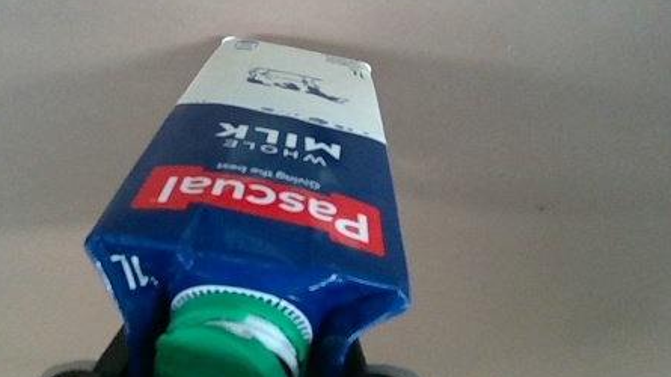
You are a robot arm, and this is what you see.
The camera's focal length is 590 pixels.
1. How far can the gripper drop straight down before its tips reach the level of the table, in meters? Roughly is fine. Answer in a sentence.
I'd estimate 0.18 m.
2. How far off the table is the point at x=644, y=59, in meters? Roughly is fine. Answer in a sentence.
It's 0.00 m up.
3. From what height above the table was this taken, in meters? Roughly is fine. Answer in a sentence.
It's 0.31 m up.
